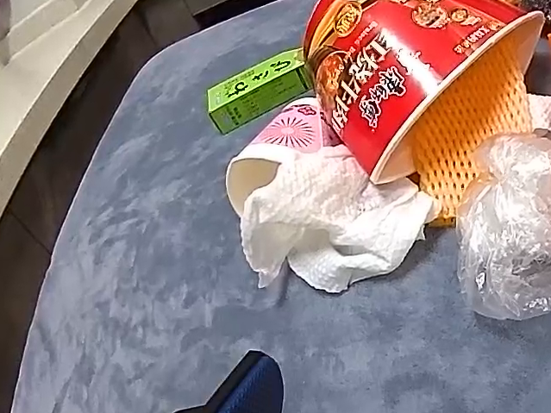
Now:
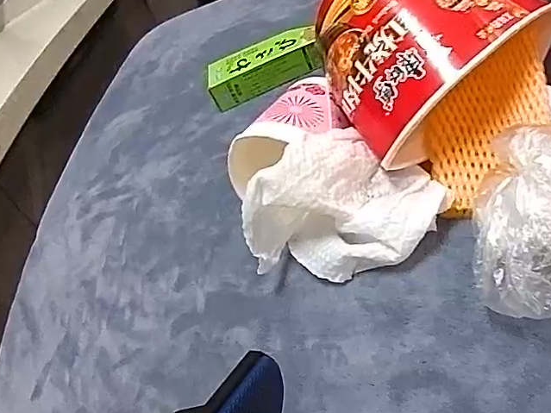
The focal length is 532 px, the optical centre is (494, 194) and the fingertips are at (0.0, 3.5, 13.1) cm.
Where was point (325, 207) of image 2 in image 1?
[318, 222]
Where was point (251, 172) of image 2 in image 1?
[247, 192]
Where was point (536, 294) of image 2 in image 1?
[516, 296]
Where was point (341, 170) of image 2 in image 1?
[333, 186]
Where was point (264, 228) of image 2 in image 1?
[262, 244]
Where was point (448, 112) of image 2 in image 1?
[432, 125]
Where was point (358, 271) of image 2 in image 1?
[352, 281]
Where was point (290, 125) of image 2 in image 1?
[282, 146]
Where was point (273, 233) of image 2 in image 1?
[272, 249]
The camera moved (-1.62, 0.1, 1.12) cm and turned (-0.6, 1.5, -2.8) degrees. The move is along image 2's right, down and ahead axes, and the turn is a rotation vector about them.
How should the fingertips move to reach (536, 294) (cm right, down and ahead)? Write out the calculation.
Same point in image 1: (516, 296)
Lens distortion: small
Without the rotation = (516, 296) rotated by (0.6, -1.5, 2.8) degrees = (497, 291)
Disparity in x = 497 - 536 = -39 px
Pixels from centre = 497 - 494 = 3 px
Depth = (focal length · move right - pixels from centre · move ahead) / disparity = (532 · (-1.62) - 3 · 1.12) / (-39) = (-861.84 - 3.36) / (-39) = -865.2 / (-39) = 22.2 cm
Right of the camera = (x - centre x) · depth / focal length = (536 - 494) · 22.2 / 532 = 1.8 cm
Down from the camera = (y - centre y) · depth / focal length = (294 - 194) · 22.2 / 532 = 4.2 cm
Offset = (right, down, depth) - fingertips = (1.8, 4.2, 22.2) - (0.0, 3.5, 13.1) = (1.8, 0.7, 9.1) cm
Is that point where the fingertips would close? no
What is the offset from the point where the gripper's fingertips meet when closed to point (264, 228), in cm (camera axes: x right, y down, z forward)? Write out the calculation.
Same point in image 1: (262, 244)
Lens distortion: too large to triangulate
Depth ≈ 25.3 cm
Right of the camera ≈ -11.7 cm
Down from the camera ≈ 1.7 cm
Offset = (right, down, depth) - fingertips = (-11.7, 1.7, 25.3) - (0.0, 3.5, 13.1) = (-11.7, -1.8, 12.2) cm
Is that point where the fingertips would close? no
